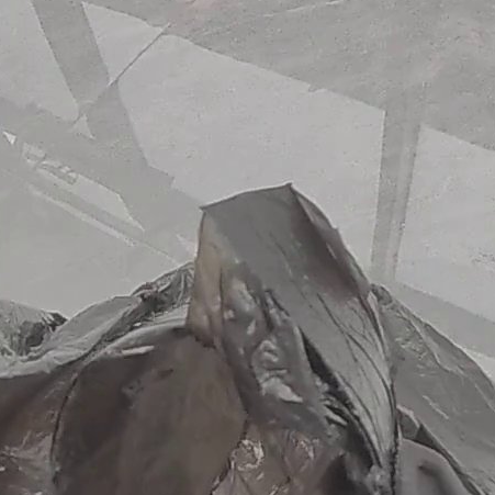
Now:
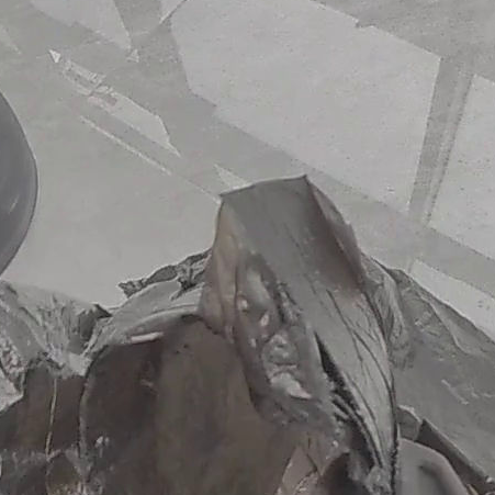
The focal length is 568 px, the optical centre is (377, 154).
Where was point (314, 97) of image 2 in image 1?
[255, 152]
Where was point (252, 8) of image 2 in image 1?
[192, 72]
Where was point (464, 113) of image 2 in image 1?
[401, 155]
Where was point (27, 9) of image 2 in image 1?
out of view
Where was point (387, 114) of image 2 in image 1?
[326, 163]
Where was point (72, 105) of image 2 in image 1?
[22, 176]
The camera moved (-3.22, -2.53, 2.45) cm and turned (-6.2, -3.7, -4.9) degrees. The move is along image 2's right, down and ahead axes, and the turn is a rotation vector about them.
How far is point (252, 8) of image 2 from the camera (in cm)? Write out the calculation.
Same point in image 1: (192, 72)
Lens distortion: too large to triangulate
Estimated depth: about 90.2 cm
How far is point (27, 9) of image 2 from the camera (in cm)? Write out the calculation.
Same point in image 1: out of view, so can't triangulate
Estimated depth: about 88.7 cm
